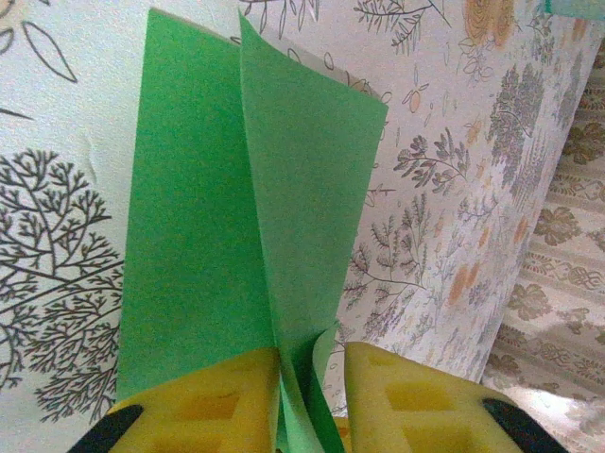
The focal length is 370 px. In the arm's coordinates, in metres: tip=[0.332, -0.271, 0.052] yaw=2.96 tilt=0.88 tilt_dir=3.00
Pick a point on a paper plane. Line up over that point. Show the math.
Paper plane: at (293, 170)
Where the gripper would land: (232, 313)
Gap right in the picture ≈ 0.029 m
Gap up in the picture ≈ 0.039 m
Picture right, in the arm's axes = (cos(yaw), sin(yaw)) = (cos(2.96), sin(2.96)) = (-0.984, 0.181)
Picture up, in the arm's axes = (-sin(yaw), cos(yaw)) = (-0.181, -0.984)
Move = gap right × picture right + gap up × picture up = 0.029 × (-0.984, 0.181) + 0.039 × (-0.181, -0.984) = (-0.036, -0.033) m
Target = tip + move = (0.332, -0.271) + (-0.036, -0.033) = (0.296, -0.304) m
Distance to move = √((-0.036)² + (-0.033)²) = 0.049 m
Lined up before the move (within 0.02 m)? 0.049 ≥ 0.02, so no
